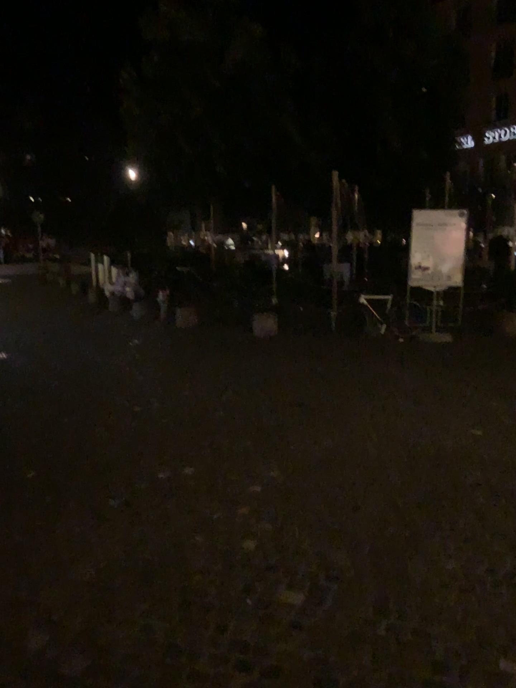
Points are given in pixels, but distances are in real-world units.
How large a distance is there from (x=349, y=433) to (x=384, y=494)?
114 centimetres

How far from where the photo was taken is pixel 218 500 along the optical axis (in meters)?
3.88

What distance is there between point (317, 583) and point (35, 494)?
222 centimetres

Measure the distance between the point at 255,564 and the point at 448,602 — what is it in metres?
0.98

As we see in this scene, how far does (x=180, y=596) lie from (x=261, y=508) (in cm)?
104

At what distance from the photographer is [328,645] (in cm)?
241

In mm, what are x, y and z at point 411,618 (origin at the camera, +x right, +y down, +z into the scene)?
(691, 1262, 2580)

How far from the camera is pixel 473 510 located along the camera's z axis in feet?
11.8

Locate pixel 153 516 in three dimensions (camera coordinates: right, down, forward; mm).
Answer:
(-663, 1149, 3684)

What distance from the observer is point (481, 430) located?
4.84m

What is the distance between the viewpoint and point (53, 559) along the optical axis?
10.5 ft

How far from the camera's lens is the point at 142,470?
441 cm

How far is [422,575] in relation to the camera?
292cm

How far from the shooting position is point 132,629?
2.54 metres

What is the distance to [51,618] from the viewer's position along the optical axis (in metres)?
2.65

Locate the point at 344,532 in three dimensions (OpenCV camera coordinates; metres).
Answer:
(0.51, 1.15, 3.37)
